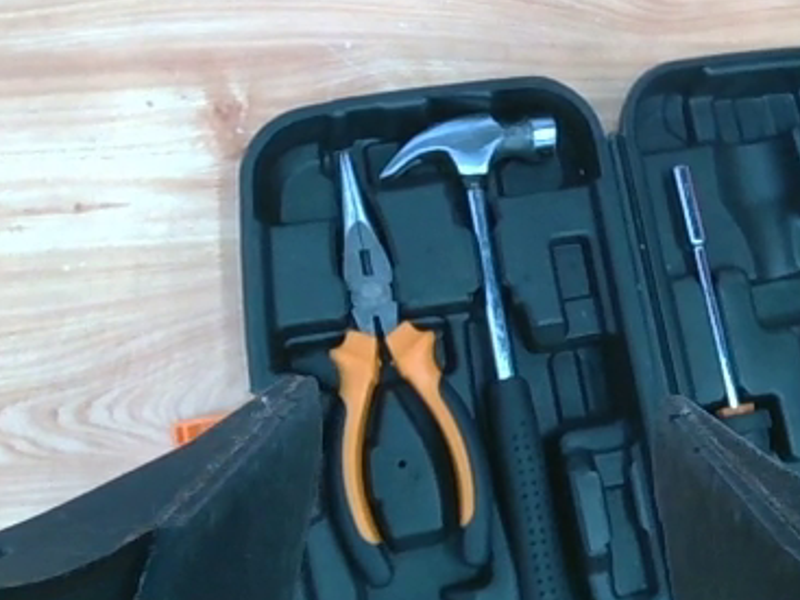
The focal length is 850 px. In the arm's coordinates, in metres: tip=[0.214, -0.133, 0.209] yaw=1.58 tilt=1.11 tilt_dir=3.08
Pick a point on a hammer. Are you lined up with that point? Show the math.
Hammer: pixel (471, 142)
Spot straight below the gripper: (420, 459)
Error right in the picture ≈ 0.014 m
Error up in the picture ≈ 0.123 m
Picture right, in the arm's axes = (cos(yaw), sin(yaw)) = (cos(1.58), sin(1.58)) = (-0.009, 1.000)
Picture up, in the arm's axes = (-sin(yaw), cos(yaw)) = (-1.000, -0.009)
Move = error right × picture right + error up × picture up = 0.014 × (-0.009, 1.000) + 0.123 × (-1.000, -0.009) = (-0.123, 0.013) m
New position = tip + move = (0.214, -0.133) + (-0.123, 0.013) = (0.091, -0.120) m
Distance to move = √((-0.123)² + 0.013²) = 0.124 m
Lined up (within 0.02 m)? 0.124 ≥ 0.02, so no
